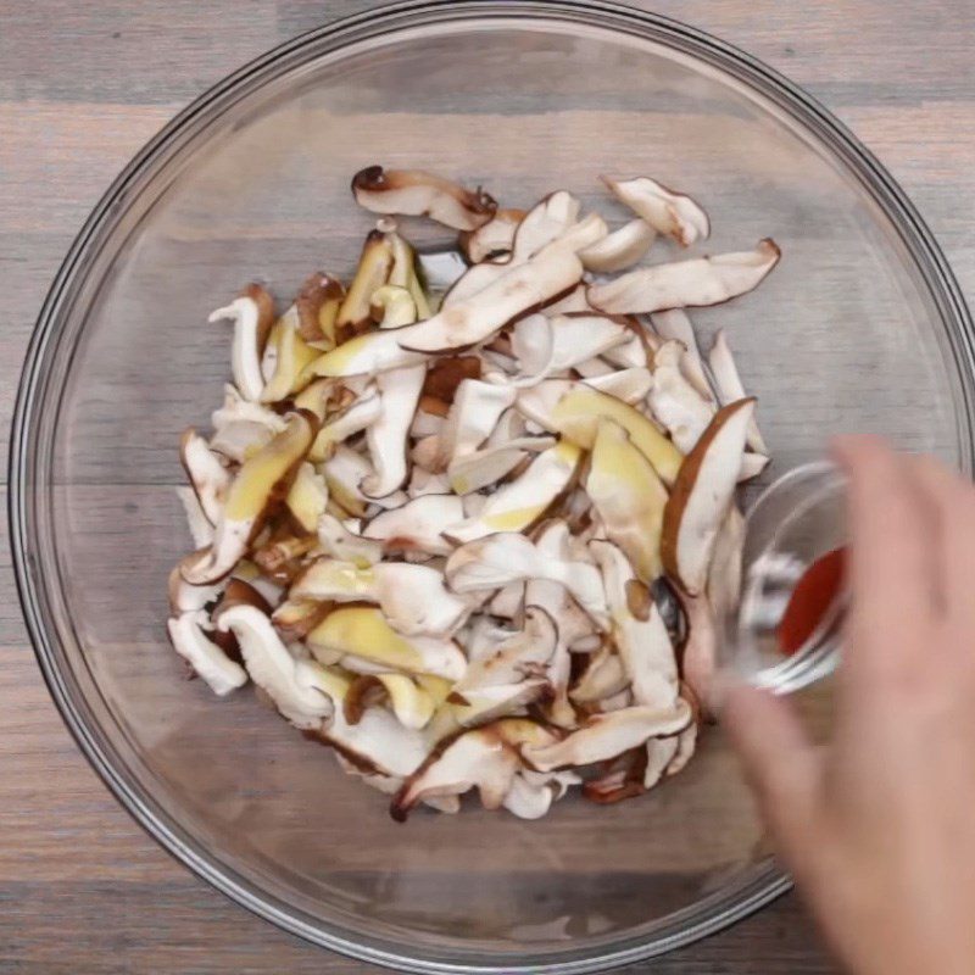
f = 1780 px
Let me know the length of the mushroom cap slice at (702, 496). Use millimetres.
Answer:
I'd put the mushroom cap slice at (702, 496) at 51 mm.
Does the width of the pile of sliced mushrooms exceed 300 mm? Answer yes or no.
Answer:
No.
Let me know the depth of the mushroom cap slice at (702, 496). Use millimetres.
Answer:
471 mm or so.
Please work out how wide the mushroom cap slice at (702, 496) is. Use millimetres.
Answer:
15 mm
